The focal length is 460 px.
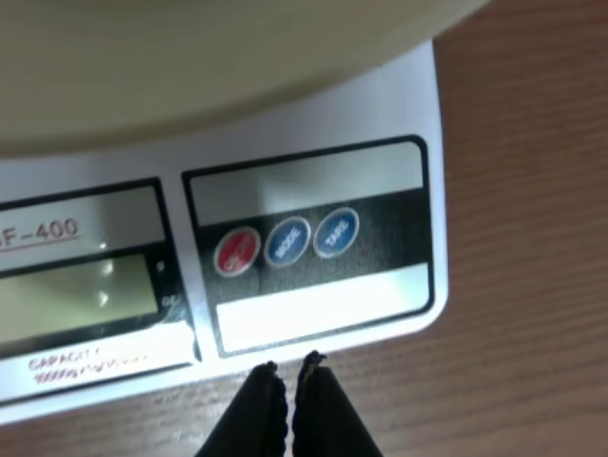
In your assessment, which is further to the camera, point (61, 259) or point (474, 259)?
point (474, 259)

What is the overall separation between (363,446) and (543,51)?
0.148 m

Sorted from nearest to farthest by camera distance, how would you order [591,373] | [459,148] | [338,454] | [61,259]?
[338,454] < [61,259] < [459,148] < [591,373]

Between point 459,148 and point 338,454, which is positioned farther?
point 459,148

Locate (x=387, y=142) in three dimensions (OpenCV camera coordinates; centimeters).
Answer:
(2.3, -2.4, 12.8)

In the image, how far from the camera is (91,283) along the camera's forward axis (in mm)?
122

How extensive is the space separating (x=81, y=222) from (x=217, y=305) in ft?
0.140

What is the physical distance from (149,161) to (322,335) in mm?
71

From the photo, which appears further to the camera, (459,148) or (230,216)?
(459,148)

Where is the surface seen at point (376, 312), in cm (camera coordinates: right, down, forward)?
(2.2, 2.6, 14.1)

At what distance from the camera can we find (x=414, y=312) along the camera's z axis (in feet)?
0.471

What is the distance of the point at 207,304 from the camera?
5.12 inches

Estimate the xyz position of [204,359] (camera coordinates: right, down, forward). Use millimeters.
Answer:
(-29, 38, 134)

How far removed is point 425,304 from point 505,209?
48mm

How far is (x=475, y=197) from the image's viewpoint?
15.9cm

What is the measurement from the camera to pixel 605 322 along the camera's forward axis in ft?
0.577

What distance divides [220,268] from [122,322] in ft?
0.102

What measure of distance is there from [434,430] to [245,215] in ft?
0.359

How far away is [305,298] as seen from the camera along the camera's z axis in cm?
13.6

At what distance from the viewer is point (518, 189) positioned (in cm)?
16.1

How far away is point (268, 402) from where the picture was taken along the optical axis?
0.079 meters

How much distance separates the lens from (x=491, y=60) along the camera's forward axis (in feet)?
0.502

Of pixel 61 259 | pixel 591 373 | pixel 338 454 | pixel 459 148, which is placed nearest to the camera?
pixel 338 454
